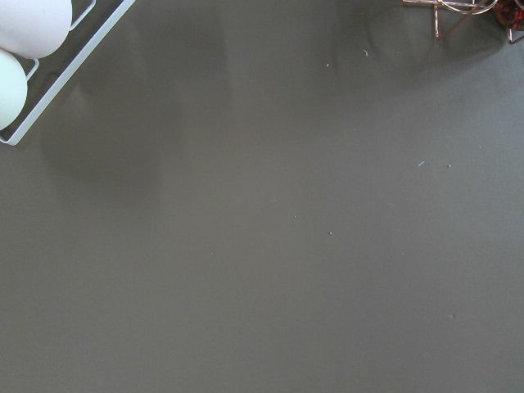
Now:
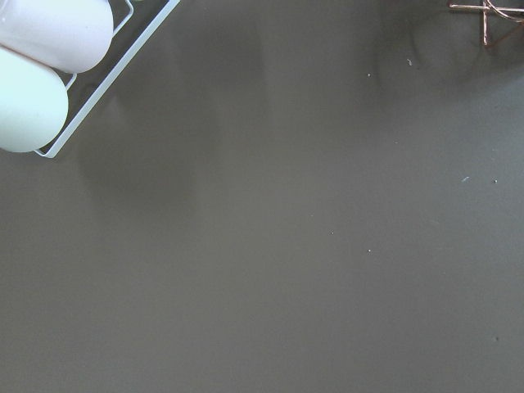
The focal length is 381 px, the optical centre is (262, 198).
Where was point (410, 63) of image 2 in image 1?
[367, 54]
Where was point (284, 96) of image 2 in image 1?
[246, 85]
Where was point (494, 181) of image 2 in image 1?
[448, 165]
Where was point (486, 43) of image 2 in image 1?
[438, 36]
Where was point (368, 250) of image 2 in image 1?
[330, 234]
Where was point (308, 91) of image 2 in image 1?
[269, 80]
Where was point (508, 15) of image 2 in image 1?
[455, 9]
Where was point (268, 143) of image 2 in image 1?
[231, 131]
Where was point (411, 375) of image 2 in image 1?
[373, 353]
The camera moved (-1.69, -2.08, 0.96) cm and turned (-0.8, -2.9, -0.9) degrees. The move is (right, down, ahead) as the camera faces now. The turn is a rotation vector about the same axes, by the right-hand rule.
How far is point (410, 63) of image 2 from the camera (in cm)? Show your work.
Match in image 1: (367, 54)
Lens distortion: small
Corrected for the turn = (367, 54) rotated by (0.8, 2.9, 0.9) degrees = (391, 47)
Disparity in x = 391 - 410 = -19 px
Pixels from centre = 391 - 262 = 129 px
Depth = (focal length · move right - pixels from centre · move ahead) / disparity = (381 · (-1.69) - 129 · 0.96) / (-19) = (-643.89 - 123.84) / (-19) = -767.73 / (-19) = 40.4 cm
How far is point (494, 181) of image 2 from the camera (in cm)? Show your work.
Match in image 1: (448, 165)
Lens distortion: small
Corrected for the turn = (448, 165) rotated by (0.8, 2.9, 0.9) degrees = (473, 162)
Disparity in x = 473 - 494 = -21 px
Pixels from centre = 473 - 262 = 211 px
Depth = (focal length · move right - pixels from centre · move ahead) / disparity = (381 · (-1.69) - 211 · 0.96) / (-21) = (-643.89 - 202.56) / (-21) = -846.45 / (-21) = 40.3 cm
